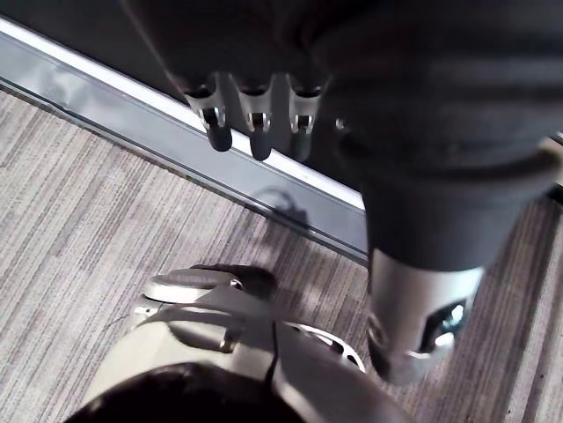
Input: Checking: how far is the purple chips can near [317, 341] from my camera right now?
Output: I'd need a view that shows the purple chips can, and this one doesn't.
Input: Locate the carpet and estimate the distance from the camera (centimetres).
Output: [79, 221], 52.6 cm
